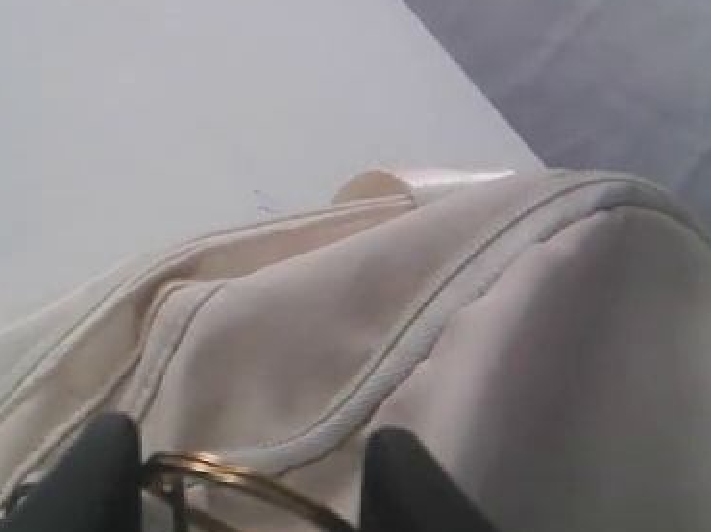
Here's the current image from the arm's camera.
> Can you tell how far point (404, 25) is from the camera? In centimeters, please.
About 58.7 centimeters.
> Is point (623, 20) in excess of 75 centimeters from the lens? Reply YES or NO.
NO
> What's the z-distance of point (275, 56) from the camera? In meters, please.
Roughly 0.542 meters from the viewpoint.
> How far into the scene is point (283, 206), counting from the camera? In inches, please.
Estimated at 18.8 inches.
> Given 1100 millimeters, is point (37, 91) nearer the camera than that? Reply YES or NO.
YES
